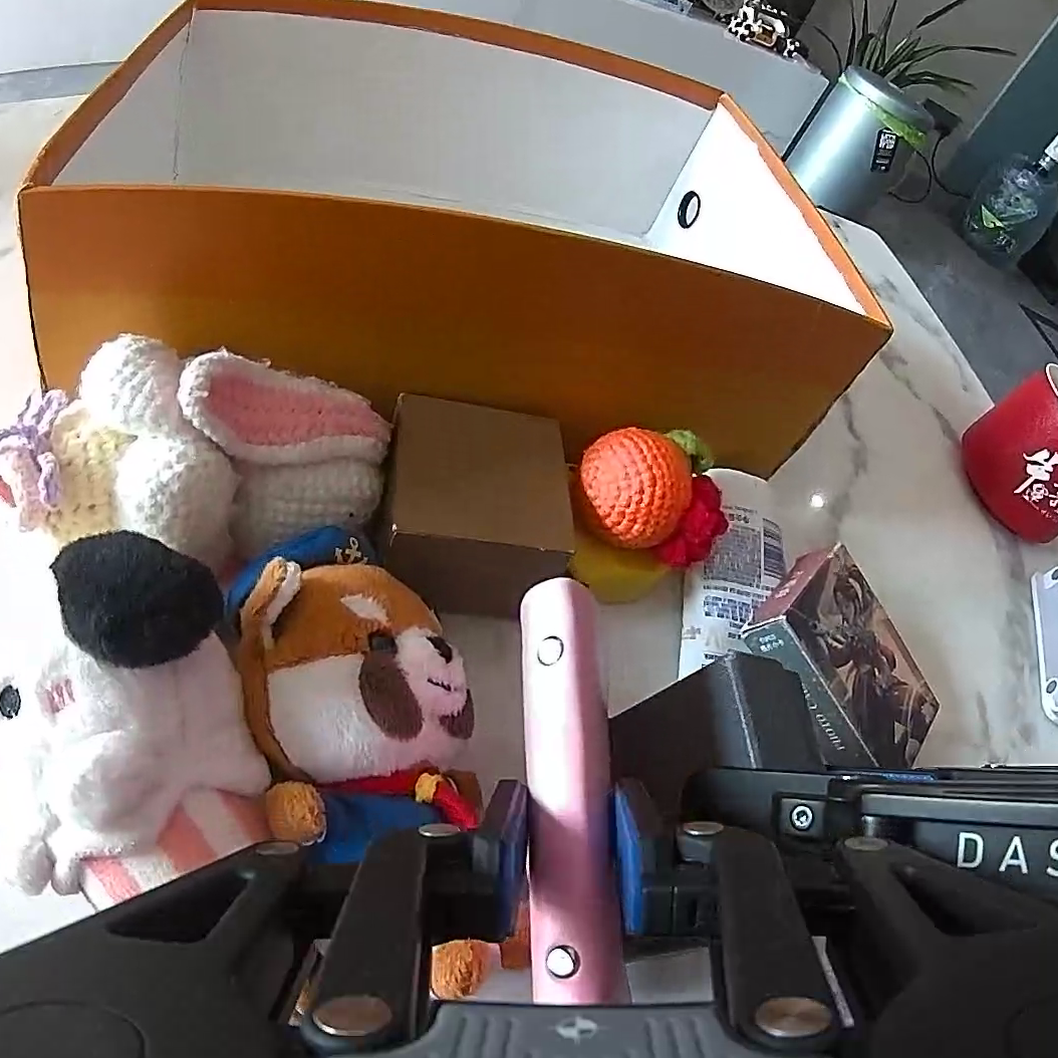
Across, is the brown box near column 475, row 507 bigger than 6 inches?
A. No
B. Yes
A. No
